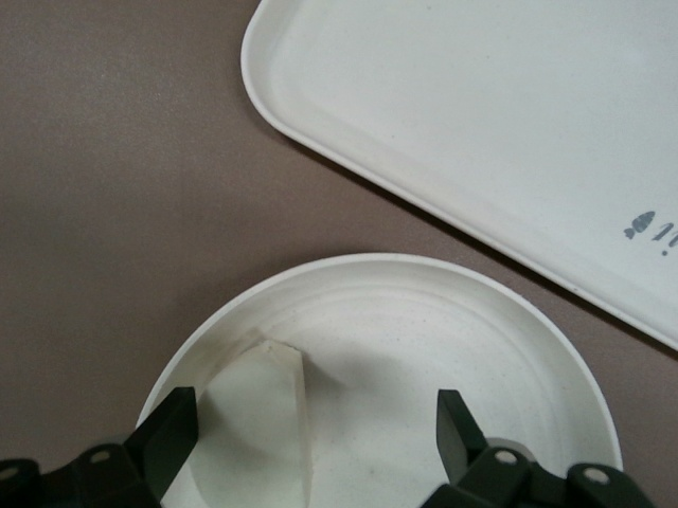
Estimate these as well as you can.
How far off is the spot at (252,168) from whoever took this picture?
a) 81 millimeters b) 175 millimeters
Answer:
b)
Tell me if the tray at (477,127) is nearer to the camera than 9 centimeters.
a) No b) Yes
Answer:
a)
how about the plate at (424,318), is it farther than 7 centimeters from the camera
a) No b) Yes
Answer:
b)
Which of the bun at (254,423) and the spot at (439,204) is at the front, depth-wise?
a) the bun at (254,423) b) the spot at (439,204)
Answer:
a)
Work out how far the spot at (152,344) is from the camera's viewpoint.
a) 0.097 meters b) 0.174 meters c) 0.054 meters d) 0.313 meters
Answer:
b)
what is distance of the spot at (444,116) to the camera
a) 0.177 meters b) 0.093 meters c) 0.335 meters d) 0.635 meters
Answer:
a)
